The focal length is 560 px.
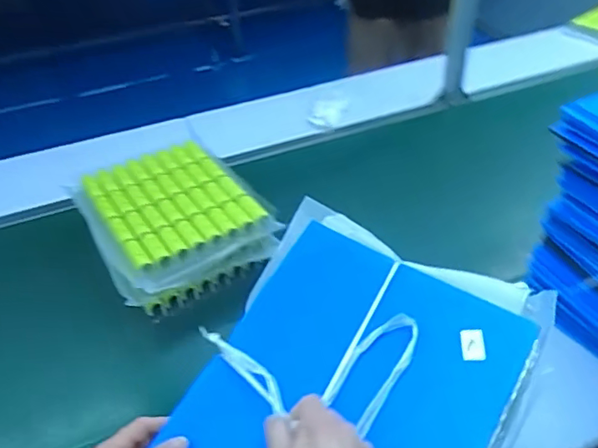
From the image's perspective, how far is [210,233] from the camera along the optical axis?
99.5 centimetres

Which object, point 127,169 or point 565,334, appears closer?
point 565,334

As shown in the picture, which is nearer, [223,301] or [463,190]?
[223,301]

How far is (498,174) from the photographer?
1.68m

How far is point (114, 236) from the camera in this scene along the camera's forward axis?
3.381ft

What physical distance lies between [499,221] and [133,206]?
1.17 metres

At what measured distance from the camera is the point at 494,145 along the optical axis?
64.02 inches

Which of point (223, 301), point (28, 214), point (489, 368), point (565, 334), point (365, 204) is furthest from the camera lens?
point (365, 204)

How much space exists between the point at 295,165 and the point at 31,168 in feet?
2.41

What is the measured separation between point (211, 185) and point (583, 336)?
709 millimetres

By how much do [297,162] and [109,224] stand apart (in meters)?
0.57

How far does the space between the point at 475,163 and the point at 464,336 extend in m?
1.18

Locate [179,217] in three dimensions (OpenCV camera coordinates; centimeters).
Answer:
(-22.1, -1.2, 104.4)

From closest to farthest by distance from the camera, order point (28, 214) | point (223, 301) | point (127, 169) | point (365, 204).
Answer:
point (223, 301) < point (127, 169) < point (28, 214) < point (365, 204)

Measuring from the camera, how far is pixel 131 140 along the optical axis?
1579 millimetres

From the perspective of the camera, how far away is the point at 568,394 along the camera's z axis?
88.5 cm

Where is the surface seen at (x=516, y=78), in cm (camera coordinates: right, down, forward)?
(65.8, -43.8, 170.2)

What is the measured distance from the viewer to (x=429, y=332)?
56.8 centimetres

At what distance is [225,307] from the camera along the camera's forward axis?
105.5cm

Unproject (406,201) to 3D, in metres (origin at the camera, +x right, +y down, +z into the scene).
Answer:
(0.318, -0.066, 1.669)

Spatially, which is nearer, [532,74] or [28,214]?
[28,214]

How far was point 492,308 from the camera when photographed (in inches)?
22.36

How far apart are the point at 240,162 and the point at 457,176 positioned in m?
0.66
